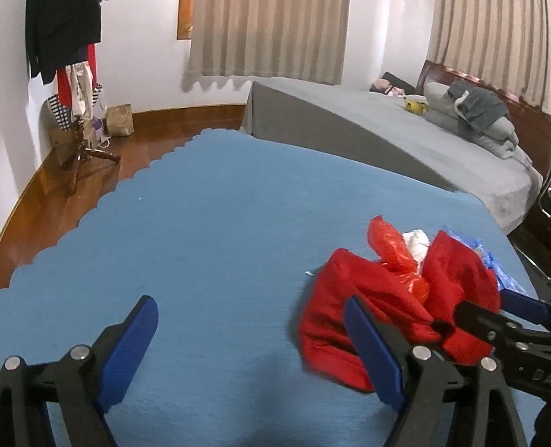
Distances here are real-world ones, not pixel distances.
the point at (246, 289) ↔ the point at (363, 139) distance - 977 millimeters
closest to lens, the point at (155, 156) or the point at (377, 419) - the point at (377, 419)
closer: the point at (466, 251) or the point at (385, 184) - the point at (466, 251)
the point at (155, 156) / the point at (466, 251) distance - 1763 millimeters
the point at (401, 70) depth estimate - 2678 millimeters
